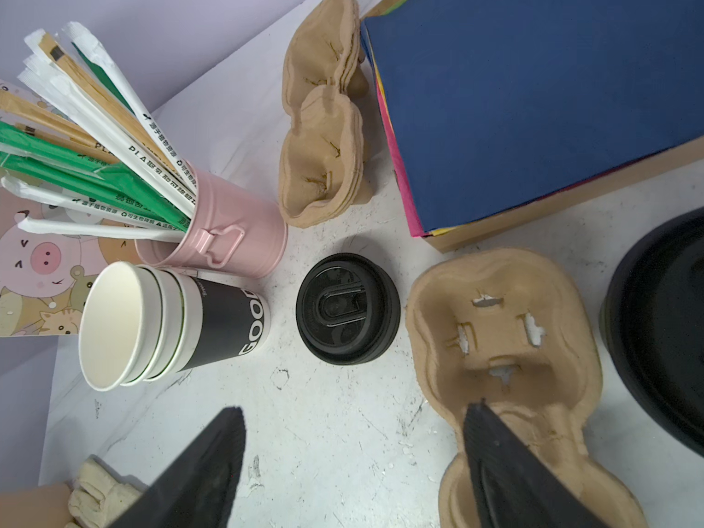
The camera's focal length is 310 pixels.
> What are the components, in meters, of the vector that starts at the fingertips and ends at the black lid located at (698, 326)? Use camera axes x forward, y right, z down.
[0.006, 0.113, -0.026]
